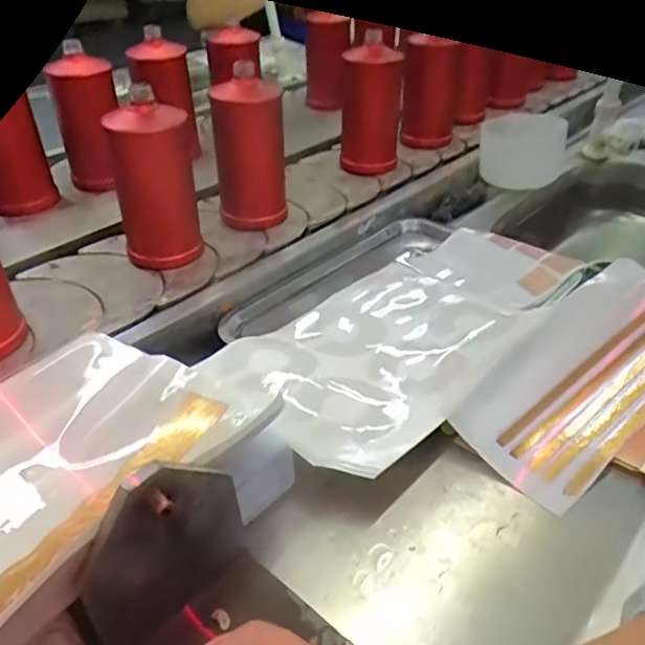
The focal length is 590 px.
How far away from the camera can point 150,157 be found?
0.636 meters

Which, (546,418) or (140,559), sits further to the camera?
(546,418)

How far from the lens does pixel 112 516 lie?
300 mm

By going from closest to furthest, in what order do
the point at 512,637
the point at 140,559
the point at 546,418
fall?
1. the point at 140,559
2. the point at 512,637
3. the point at 546,418

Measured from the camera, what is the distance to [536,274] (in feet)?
2.228

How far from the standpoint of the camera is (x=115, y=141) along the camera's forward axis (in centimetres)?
62.8

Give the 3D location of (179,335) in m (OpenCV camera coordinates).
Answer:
(-0.145, 0.013, 0.593)

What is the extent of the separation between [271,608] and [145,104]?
50.9cm

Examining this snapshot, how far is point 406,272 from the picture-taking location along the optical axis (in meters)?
0.700

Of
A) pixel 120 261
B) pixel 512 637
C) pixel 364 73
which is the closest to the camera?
pixel 512 637

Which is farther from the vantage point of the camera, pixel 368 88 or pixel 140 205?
pixel 368 88

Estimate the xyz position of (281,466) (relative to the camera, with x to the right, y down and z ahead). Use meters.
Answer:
(-0.031, 0.108, 0.439)

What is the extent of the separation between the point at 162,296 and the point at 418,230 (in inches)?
14.07

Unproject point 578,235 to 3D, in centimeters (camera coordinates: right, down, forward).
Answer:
(42.8, -14.6, 97.8)

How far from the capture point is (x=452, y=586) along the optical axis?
0.383 meters

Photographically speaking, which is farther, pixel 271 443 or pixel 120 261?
pixel 120 261

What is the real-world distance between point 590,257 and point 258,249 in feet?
2.118

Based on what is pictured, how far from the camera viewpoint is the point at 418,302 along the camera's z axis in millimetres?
628

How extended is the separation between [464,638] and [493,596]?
3.5cm

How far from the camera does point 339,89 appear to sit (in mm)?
962

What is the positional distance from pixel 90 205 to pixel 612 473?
71.6 centimetres

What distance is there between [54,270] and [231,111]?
10.93 inches

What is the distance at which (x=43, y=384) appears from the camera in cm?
47.8
